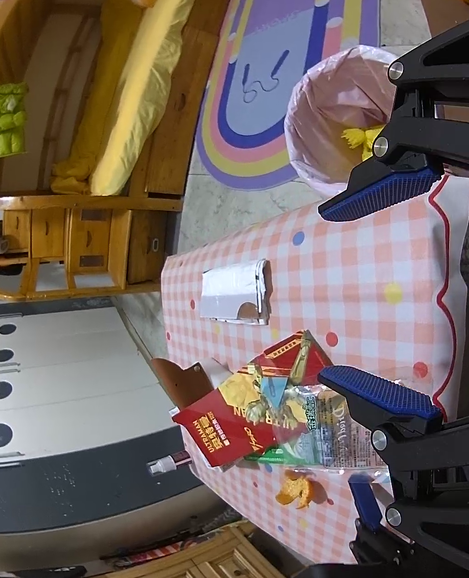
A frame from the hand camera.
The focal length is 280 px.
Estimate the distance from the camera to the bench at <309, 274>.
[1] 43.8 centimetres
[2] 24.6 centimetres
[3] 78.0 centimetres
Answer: [2] 24.6 centimetres
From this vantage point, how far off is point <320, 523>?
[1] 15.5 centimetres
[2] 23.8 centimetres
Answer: [2] 23.8 centimetres
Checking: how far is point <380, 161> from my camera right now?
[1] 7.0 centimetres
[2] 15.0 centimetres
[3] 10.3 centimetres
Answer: [1] 7.0 centimetres
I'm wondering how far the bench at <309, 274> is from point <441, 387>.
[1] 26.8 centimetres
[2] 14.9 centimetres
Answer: [2] 14.9 centimetres
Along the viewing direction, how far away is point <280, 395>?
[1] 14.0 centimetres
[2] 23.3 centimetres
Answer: [2] 23.3 centimetres
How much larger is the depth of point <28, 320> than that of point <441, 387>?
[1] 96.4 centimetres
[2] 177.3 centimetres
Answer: [2] 177.3 centimetres
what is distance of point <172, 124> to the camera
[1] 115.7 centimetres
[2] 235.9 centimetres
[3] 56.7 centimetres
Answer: [1] 115.7 centimetres
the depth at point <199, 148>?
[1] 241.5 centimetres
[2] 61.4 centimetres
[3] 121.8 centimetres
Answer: [3] 121.8 centimetres
